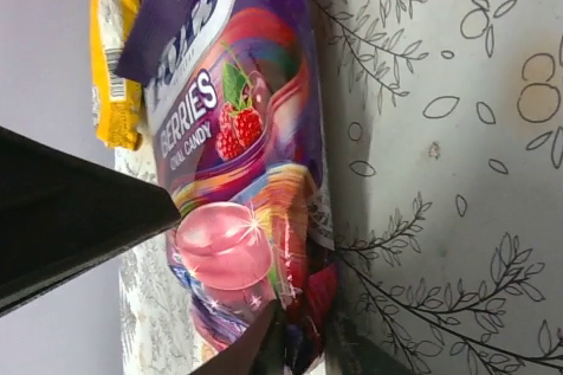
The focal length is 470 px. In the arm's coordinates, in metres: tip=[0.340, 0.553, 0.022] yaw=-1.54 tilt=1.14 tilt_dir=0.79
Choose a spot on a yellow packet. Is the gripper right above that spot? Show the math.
Yellow packet: at (116, 95)
Going straight down, the gripper lands at: (334, 306)
Error right in the image ~ -0.200 m
Error up in the image ~ 0.097 m
Image right, in the arm's axes = (cos(yaw), sin(yaw)) = (cos(-1.54), sin(-1.54)) = (0.031, -1.000)
Image up, in the arm's axes = (-sin(yaw), cos(yaw)) = (1.000, 0.031)
Move = error right * image right + error up * image up = -0.200 * (0.031, -1.000) + 0.097 * (1.000, 0.031) = (0.091, 0.203) m
New position = tip + move = (0.340, 0.553) + (0.091, 0.203) = (0.431, 0.756) m
Distance to move = sqrt(0.091**2 + 0.203**2) = 0.222 m
Lined up (within 0.02 m)? 0.222 >= 0.02, so no
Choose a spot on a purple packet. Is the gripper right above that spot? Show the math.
Purple packet: at (221, 56)
Going straight down, the gripper lands at: (334, 306)
Error right in the image ~ -0.011 m
Error up in the image ~ 0.077 m
Image right, in the arm's axes = (cos(yaw), sin(yaw)) = (cos(-1.54), sin(-1.54)) = (0.031, -1.000)
Image up, in the arm's axes = (-sin(yaw), cos(yaw)) = (1.000, 0.031)
Move = error right * image right + error up * image up = -0.011 * (0.031, -1.000) + 0.077 * (1.000, 0.031) = (0.077, 0.013) m
New position = tip + move = (0.340, 0.553) + (0.077, 0.013) = (0.417, 0.566) m
Distance to move = sqrt(0.077**2 + 0.013**2) = 0.078 m
Lined up (within 0.02 m)? 0.078 >= 0.02, so no
